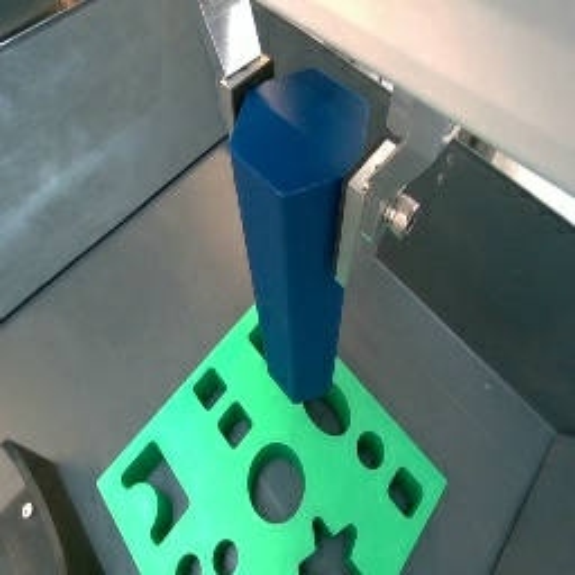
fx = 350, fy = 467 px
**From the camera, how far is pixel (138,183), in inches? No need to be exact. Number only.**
20

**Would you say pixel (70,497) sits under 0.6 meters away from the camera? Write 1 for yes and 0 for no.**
1

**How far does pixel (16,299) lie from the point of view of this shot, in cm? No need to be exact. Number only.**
44

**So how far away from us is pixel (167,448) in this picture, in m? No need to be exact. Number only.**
0.33

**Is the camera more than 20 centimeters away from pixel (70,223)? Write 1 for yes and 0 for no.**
1

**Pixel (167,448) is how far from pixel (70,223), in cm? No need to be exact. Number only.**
28

